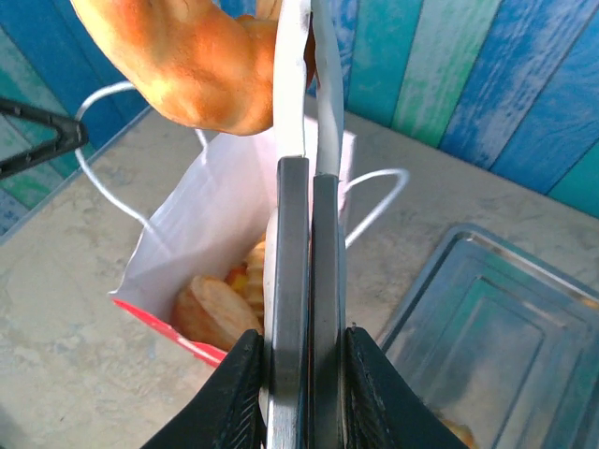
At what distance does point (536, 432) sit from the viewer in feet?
1.399

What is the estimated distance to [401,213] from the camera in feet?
1.905

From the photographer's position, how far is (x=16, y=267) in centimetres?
56.4

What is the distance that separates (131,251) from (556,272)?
2.074 feet

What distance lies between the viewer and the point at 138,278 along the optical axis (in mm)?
285

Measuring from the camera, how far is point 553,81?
47.2cm

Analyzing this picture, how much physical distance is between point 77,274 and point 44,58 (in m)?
0.343

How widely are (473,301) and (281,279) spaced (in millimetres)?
497

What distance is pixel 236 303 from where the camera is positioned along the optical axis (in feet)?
1.159

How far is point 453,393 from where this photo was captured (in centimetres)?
45.1

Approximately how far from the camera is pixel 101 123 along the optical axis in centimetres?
71.3

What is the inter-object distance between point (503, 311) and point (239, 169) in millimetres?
402

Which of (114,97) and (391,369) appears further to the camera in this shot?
(114,97)

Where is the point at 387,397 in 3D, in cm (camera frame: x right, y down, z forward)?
(1.5, 2.9, 6.1)

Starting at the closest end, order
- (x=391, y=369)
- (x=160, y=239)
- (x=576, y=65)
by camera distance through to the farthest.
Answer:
(x=391, y=369) → (x=160, y=239) → (x=576, y=65)

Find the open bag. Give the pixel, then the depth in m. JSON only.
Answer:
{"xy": [215, 215], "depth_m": 0.363}

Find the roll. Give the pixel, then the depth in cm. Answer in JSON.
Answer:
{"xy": [197, 56], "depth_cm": 9.8}

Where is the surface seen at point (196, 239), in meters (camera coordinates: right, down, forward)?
(-0.098, 0.017, 0.348)

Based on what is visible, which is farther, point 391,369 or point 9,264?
point 9,264
